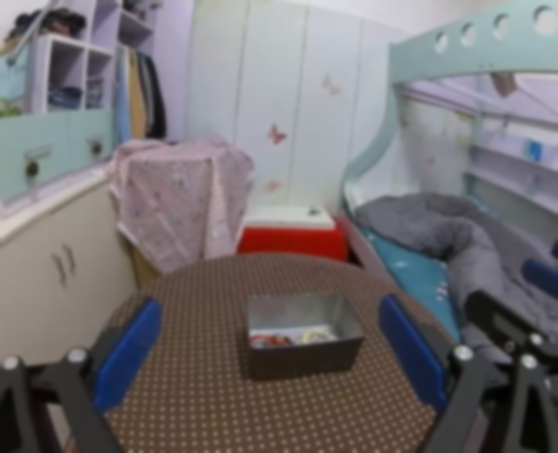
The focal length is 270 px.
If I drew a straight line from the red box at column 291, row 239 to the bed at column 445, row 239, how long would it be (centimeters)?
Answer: Approximately 88.2 centimetres.
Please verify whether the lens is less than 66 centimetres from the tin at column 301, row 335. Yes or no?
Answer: Yes.
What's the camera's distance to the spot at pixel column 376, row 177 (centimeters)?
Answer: Approximately 186.8 centimetres.
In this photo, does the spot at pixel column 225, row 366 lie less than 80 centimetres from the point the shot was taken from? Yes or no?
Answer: Yes.
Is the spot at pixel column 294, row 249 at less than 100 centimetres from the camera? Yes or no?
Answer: No.
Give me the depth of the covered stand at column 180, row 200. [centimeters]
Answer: Approximately 109.9 centimetres.
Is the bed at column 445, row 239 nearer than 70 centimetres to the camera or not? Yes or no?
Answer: No.
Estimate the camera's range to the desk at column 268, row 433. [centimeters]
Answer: Approximately 23.4 centimetres.
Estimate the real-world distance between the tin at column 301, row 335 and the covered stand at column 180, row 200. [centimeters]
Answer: Approximately 88.7 centimetres.
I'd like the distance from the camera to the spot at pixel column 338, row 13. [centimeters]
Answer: Approximately 140.7 centimetres.
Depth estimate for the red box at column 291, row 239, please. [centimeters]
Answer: Approximately 163.7 centimetres.
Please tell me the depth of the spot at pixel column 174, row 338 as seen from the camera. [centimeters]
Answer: Approximately 35.2 centimetres.
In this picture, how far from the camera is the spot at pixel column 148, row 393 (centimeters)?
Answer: Approximately 25.5 centimetres.
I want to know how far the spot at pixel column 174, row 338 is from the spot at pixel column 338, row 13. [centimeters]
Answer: Approximately 200.9 centimetres.
